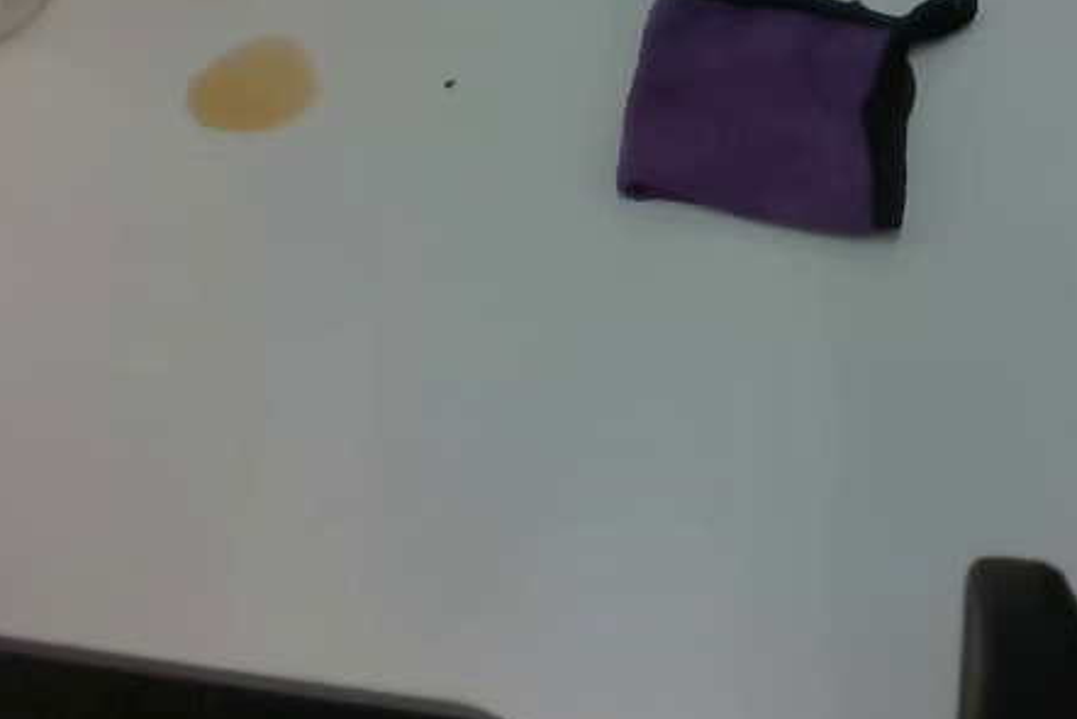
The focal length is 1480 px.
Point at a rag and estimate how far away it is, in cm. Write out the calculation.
Position in the image: (768, 103)
Endpoints: (638, 70), (910, 112)
Apparent size = √((910 - 638)² + (112 - 70)²) = 275 px
Real size ≈ 11.0 cm
Depth = focal length × real size / apparent size = 1480 × 11.0 / 275 = 59.2 cm
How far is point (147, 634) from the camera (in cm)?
47.6
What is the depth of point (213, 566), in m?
0.49
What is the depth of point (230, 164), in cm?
57.5
